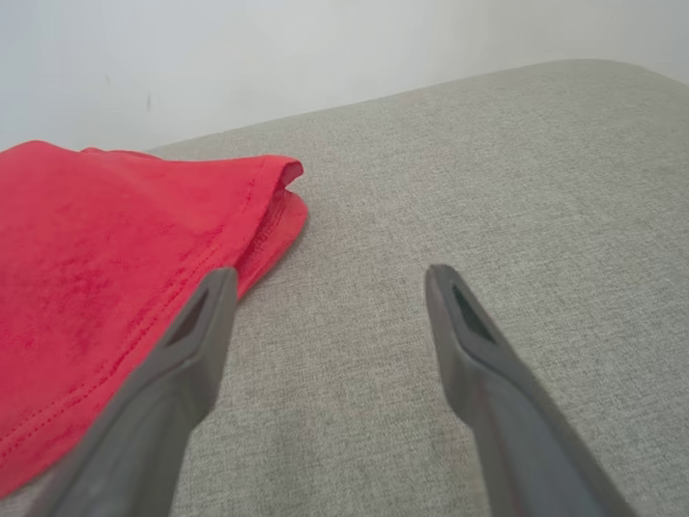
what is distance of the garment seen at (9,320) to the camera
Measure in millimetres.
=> 182
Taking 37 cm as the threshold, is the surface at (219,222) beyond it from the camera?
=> No.
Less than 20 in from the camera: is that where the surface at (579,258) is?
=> Yes.
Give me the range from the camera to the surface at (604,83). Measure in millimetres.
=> 375
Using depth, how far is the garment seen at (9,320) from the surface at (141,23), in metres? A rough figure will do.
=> 0.44
